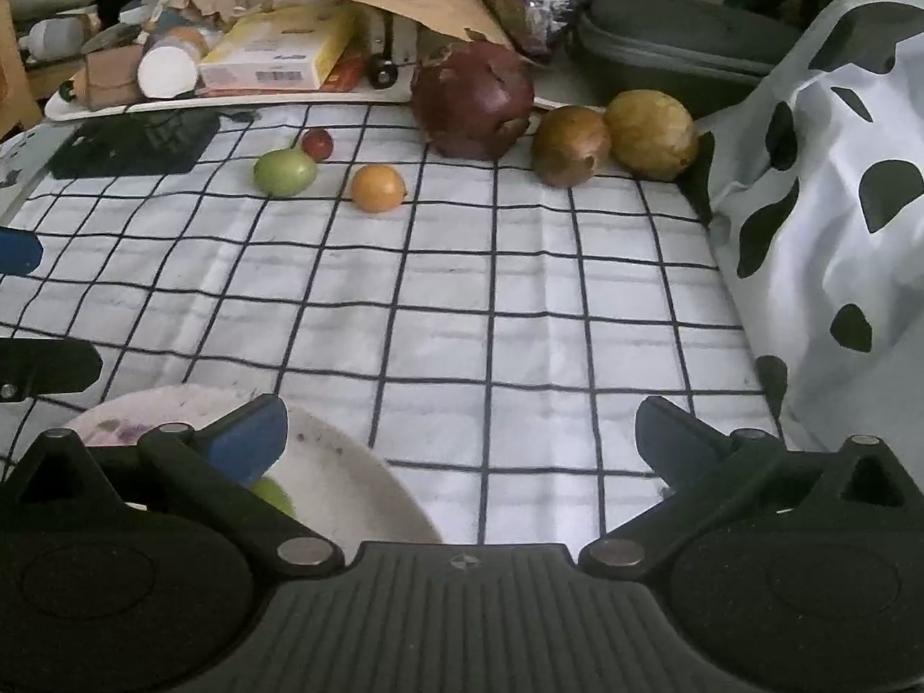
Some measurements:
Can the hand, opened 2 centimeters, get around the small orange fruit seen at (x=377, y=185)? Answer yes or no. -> No.
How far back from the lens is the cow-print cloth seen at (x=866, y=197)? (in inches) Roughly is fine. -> Approx. 9 inches.
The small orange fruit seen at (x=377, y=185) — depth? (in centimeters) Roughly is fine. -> Approx. 29 centimeters.
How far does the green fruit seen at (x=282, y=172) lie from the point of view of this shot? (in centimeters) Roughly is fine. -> Approx. 30 centimeters.
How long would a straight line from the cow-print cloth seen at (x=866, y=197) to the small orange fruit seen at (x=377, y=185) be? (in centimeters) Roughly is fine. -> Approx. 27 centimeters.
